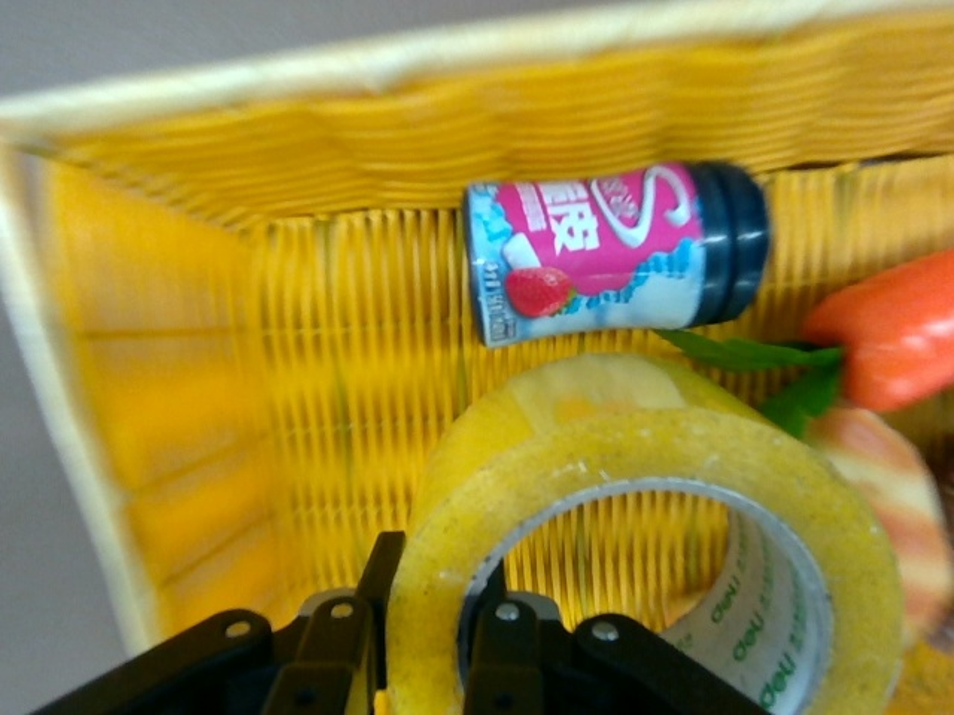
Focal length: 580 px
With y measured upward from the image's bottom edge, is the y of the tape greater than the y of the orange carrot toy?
No.
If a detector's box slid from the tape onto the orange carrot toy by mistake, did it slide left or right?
Right.
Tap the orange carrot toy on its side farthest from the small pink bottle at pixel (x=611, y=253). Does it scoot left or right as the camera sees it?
Left.
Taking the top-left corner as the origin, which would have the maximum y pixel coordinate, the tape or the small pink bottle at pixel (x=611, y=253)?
The tape.
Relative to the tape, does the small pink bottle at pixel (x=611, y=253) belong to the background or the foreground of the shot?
The foreground.
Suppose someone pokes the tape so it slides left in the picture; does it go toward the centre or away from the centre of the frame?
Toward the centre.
